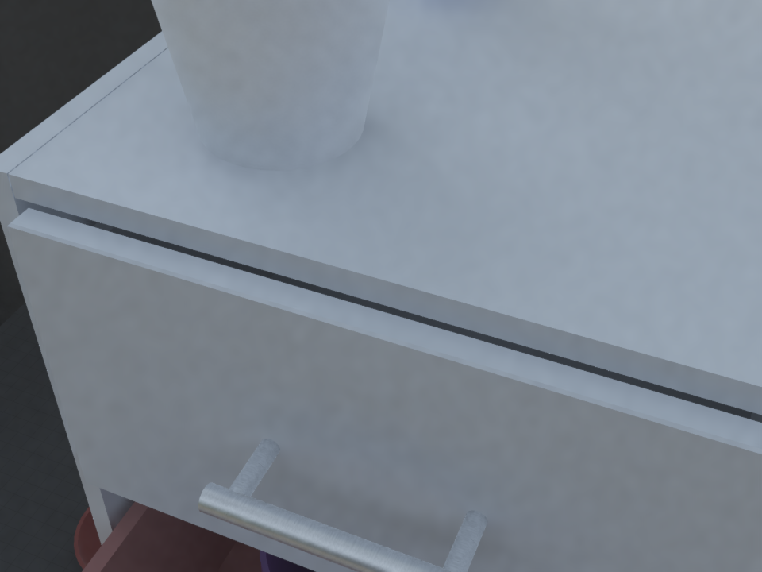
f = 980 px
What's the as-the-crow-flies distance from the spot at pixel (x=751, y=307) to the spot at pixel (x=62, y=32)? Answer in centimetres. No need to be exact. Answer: approx. 85 cm
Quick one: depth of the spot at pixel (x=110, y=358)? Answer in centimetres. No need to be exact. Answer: approx. 37 cm
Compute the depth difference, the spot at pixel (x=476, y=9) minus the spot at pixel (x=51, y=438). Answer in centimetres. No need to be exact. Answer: approx. -45 cm
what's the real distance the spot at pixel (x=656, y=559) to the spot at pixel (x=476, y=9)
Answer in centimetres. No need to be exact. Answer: approx. 26 cm
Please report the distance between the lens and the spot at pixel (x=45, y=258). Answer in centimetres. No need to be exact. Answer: approx. 35 cm
